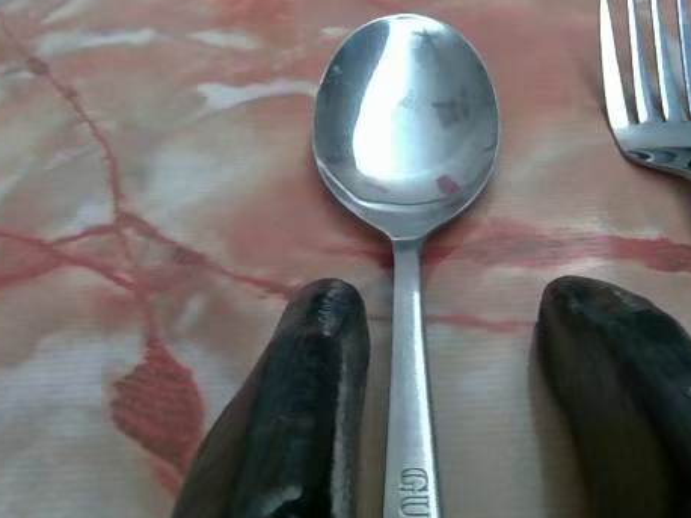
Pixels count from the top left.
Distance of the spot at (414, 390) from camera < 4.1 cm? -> no
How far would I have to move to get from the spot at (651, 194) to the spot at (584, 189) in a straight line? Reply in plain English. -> Estimated: 1.4 cm.
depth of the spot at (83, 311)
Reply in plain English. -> Looks like 12.7 cm.
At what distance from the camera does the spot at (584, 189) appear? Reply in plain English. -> 12.7 cm from the camera.
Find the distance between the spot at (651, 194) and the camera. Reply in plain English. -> I'd say 12.5 cm.
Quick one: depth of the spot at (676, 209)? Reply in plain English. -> 12.1 cm, roughly.
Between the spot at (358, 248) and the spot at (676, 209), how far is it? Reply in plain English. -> Around 6.7 cm, point to point.
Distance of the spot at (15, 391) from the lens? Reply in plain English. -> The camera is 11.5 cm from the spot at (15, 391).
